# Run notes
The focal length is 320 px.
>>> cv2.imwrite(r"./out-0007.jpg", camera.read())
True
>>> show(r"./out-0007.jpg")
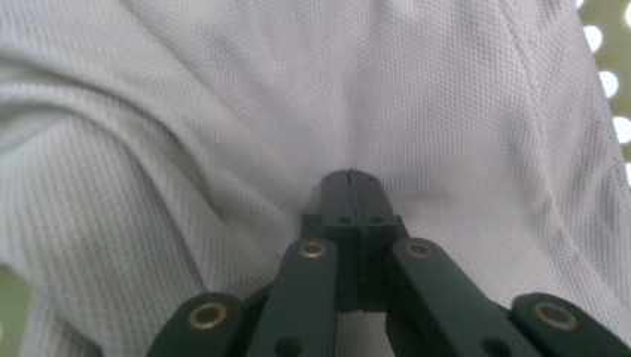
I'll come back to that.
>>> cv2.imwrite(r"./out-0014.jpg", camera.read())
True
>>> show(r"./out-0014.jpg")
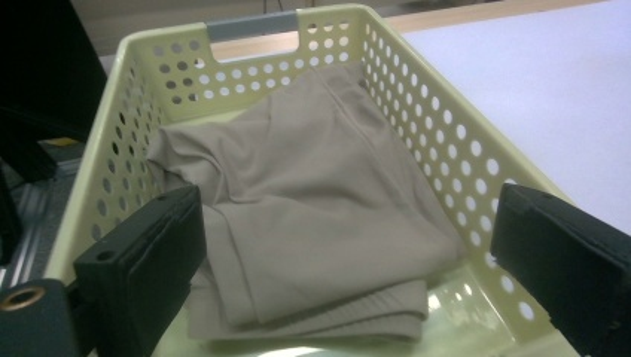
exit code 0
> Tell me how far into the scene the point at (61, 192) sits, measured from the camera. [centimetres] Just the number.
110.3
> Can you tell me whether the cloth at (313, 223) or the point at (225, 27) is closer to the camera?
cloth at (313, 223)
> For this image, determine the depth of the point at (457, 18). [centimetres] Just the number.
50.5
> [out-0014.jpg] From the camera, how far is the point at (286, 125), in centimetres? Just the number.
25.1
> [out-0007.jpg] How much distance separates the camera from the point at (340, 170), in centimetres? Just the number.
10.4
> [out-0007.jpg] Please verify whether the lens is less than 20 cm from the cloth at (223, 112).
Yes.
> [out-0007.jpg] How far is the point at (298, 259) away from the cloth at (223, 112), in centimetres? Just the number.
6.6
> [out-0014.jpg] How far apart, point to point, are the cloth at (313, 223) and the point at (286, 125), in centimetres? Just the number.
8.8
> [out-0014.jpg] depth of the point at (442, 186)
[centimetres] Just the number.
21.5
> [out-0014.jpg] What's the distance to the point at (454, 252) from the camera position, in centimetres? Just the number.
18.7
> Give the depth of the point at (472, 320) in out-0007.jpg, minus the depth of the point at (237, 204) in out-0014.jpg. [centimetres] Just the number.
-16.6
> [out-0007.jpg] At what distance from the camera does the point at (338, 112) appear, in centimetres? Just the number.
11.6
